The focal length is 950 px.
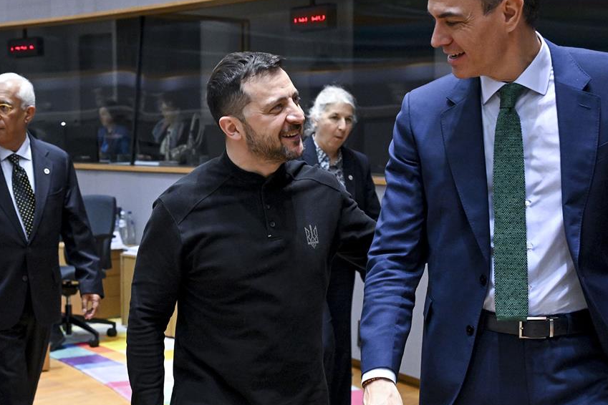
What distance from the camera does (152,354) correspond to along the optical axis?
2.31 metres

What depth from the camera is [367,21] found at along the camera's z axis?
254 inches

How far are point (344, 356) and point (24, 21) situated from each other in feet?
21.3

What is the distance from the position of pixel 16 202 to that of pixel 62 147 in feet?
18.7

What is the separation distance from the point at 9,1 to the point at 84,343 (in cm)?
413

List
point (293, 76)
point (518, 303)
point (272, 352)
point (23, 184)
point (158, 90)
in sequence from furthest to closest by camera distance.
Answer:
1. point (158, 90)
2. point (293, 76)
3. point (23, 184)
4. point (272, 352)
5. point (518, 303)

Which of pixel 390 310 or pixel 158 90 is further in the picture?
pixel 158 90

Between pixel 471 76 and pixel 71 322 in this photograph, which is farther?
pixel 71 322

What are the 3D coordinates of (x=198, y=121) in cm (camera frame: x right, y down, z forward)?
(-91, -70, 825)

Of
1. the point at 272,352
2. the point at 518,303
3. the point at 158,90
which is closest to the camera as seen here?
the point at 518,303

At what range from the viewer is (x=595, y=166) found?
1.93 metres

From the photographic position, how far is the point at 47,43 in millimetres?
9635

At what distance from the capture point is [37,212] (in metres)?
3.93

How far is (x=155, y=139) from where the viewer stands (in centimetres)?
862

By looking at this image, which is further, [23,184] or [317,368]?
[23,184]

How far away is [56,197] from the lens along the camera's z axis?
4.01m

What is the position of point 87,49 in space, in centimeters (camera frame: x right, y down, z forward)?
(-211, -149, 929)

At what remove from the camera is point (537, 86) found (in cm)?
200

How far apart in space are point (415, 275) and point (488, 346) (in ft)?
0.72

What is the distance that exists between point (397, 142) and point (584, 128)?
41 centimetres

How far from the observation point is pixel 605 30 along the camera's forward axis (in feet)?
15.7

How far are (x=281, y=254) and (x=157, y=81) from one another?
21.8 feet

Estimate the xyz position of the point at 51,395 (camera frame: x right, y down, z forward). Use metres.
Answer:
(-1.54, 1.18, 5.80)
